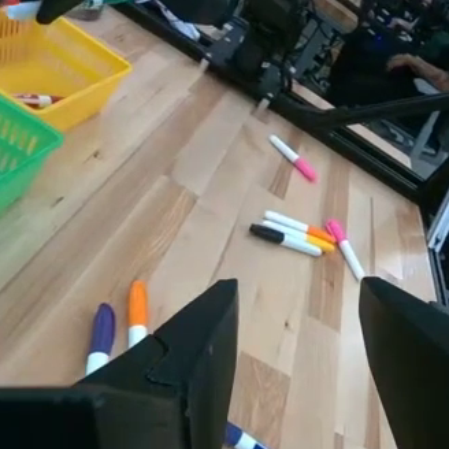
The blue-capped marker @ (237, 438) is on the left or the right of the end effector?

left

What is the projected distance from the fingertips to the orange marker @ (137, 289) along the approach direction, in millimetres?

about 188 millimetres

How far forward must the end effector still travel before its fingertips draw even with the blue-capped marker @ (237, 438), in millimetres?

about 122 millimetres

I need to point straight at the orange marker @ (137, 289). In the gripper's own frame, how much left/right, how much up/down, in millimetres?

left: 101 millimetres and down: 99 millimetres

